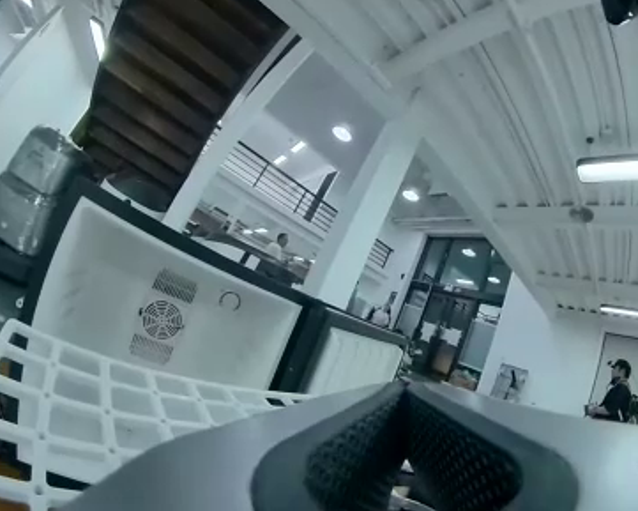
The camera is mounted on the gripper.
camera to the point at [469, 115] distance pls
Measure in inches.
68.1 in

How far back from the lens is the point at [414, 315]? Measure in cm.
402.6 cm

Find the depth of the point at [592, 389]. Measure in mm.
2871 mm

